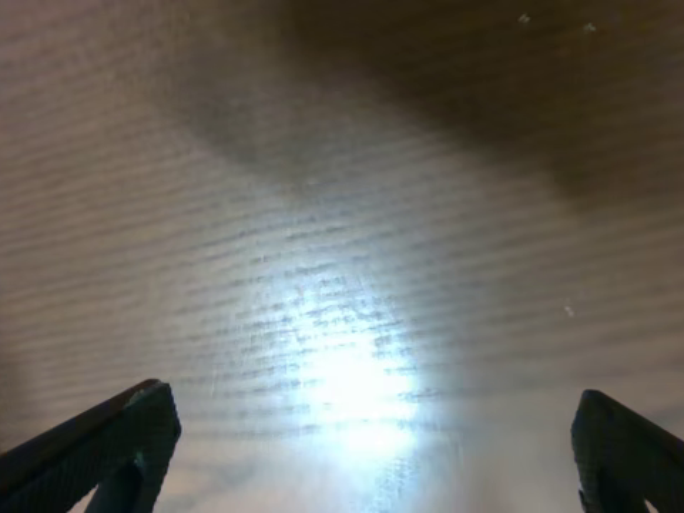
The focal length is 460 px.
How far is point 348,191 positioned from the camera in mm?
144

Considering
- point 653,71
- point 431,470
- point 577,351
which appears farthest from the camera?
point 431,470

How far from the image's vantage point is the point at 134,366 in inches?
6.92

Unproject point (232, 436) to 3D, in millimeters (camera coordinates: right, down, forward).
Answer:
(-42, 70, 182)

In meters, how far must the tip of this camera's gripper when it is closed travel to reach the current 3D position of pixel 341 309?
0.066

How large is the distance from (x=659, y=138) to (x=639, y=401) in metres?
0.091

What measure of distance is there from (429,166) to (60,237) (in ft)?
0.413

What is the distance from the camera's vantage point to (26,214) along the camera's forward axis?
0.525ft

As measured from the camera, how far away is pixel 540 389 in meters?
0.159

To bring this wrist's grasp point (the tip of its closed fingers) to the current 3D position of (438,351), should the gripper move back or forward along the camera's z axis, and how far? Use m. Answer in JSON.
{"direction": "forward", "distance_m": 0.064}

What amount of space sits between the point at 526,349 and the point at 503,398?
0.069 ft

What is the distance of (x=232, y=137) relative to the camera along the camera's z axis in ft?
0.469

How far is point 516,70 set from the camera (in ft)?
0.416

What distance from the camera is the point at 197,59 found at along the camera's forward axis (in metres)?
0.137

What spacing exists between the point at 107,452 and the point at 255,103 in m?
0.100

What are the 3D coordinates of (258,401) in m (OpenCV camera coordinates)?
(-0.031, 0.054, 0.175)

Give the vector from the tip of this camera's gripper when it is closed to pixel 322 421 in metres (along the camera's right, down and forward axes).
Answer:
(-0.012, 0.027, 0.080)

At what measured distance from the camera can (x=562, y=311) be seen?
14.9cm

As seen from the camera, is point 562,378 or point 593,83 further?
point 562,378

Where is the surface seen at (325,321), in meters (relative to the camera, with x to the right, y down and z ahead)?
(-0.005, 0.022, 0.160)

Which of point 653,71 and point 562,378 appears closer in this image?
point 653,71

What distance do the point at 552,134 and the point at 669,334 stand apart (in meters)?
0.079

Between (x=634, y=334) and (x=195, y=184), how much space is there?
0.152 meters

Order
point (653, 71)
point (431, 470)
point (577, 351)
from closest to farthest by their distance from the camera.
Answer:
point (653, 71)
point (577, 351)
point (431, 470)

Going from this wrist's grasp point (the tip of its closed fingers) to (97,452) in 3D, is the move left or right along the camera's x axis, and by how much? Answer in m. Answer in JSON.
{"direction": "left", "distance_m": 0.043}

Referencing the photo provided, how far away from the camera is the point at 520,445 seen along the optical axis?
0.552 ft
